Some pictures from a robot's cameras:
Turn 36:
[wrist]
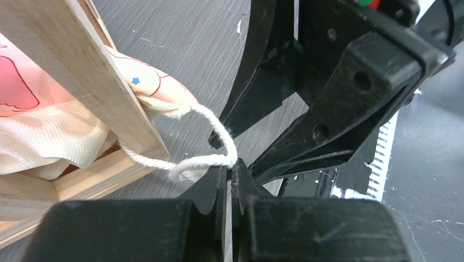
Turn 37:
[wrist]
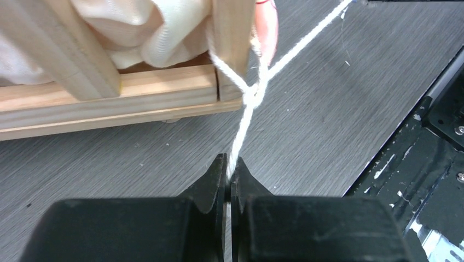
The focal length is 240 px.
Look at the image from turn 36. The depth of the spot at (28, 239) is 254 millimetres.
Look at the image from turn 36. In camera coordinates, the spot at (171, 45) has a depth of 357 millimetres.
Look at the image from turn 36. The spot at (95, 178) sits 167 millimetres from the camera.
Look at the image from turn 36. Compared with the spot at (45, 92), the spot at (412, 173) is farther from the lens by 220 millimetres.
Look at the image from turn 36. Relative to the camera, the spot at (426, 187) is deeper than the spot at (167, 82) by 189 millimetres.
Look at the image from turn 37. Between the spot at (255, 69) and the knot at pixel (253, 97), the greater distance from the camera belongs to the spot at (255, 69).
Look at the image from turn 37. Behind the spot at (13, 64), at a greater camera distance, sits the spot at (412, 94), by 178 millimetres.
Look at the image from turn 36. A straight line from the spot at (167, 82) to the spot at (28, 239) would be 260 millimetres long.
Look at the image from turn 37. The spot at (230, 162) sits 128 millimetres from the camera.
